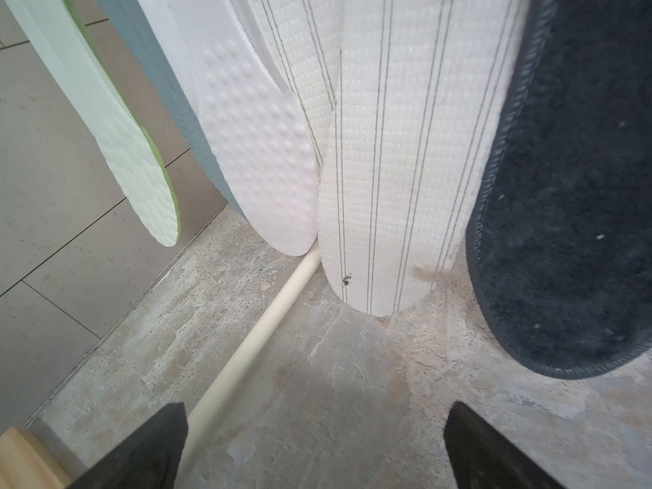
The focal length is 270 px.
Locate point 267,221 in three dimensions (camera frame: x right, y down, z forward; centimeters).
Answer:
(-4.3, -1.5, 19.4)

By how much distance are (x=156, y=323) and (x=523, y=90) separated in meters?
0.256

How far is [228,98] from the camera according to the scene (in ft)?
0.434

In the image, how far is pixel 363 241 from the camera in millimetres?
145

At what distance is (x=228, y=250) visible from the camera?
0.261 m

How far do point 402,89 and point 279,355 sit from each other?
0.524ft

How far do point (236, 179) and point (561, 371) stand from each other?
203mm

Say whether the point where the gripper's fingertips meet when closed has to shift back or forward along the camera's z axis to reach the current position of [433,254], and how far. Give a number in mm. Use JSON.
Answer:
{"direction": "forward", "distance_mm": 37}

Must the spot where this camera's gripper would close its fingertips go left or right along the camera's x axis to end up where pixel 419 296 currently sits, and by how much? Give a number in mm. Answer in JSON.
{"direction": "right", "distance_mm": 56}

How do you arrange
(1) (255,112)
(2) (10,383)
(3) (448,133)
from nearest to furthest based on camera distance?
(3) (448,133) < (1) (255,112) < (2) (10,383)

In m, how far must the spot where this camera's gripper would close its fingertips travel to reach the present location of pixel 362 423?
0.074

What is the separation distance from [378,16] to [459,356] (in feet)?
0.551

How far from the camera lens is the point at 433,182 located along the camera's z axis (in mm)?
107

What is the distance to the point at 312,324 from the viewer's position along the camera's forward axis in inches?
7.70

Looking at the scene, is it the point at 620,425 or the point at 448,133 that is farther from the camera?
the point at 620,425

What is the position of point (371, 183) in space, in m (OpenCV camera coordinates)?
(0.019, -0.024, 0.119)

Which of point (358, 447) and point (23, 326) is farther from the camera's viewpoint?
point (23, 326)

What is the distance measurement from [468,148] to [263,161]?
10.2cm

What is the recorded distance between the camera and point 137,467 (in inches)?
2.52

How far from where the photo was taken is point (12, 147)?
7.21 inches

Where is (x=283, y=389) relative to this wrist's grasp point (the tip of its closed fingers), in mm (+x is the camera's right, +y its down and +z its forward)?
(-24, 31, 75)

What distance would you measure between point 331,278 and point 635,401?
171 millimetres

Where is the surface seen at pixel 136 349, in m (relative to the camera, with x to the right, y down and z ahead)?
(-0.145, 0.075, 0.199)

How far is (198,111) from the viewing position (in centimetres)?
14.4

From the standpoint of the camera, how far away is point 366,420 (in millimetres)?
152

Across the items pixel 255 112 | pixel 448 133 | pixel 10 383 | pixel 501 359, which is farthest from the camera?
pixel 10 383

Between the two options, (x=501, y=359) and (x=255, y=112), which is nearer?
(x=255, y=112)
